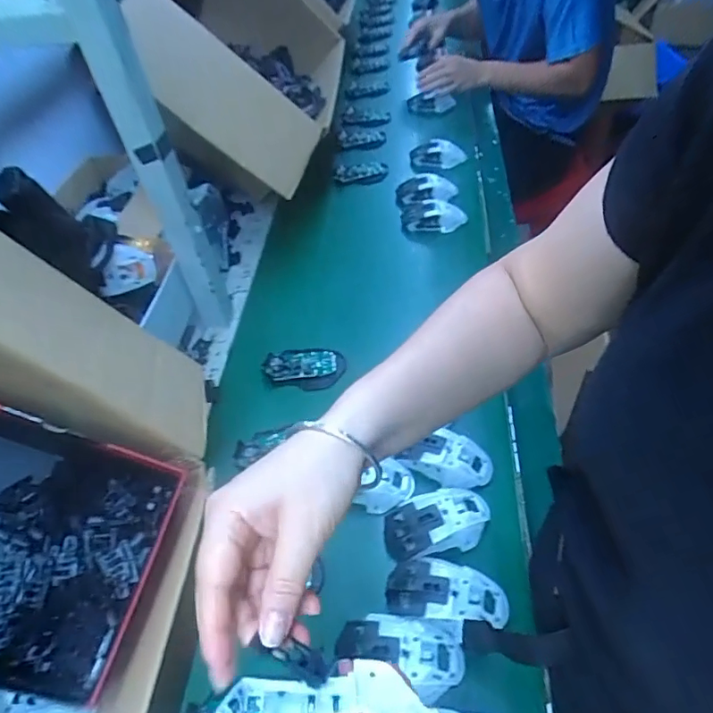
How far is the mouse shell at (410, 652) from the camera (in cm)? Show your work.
Edges: (347, 622), (461, 682)
Physical size ≈ 11.9 cm
Size in the image = √((461 - 347)² + (682 - 622)²) = 129 px
Focal length ≈ 520 px
Distance from the camera = focal length · physical size / size in the image = 520 · 11.9 / 129 = 48.0 cm
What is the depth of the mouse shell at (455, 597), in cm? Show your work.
Edges: (386, 584), (508, 601)
Physical size ≈ 12.1 cm
Size in the image = √((508 - 386)² + (601 - 584)²) = 123 px
Distance from the camera = focal length · physical size / size in the image = 520 · 12.1 / 123 = 51.2 cm
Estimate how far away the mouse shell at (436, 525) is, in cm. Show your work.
Edges: (383, 531), (490, 514)
Physical size ≈ 11.8 cm
Size in the image = √((490 - 383)² + (531 - 514)²) = 108 px
Distance from the camera = focal length · physical size / size in the image = 520 · 11.8 / 108 = 56.8 cm
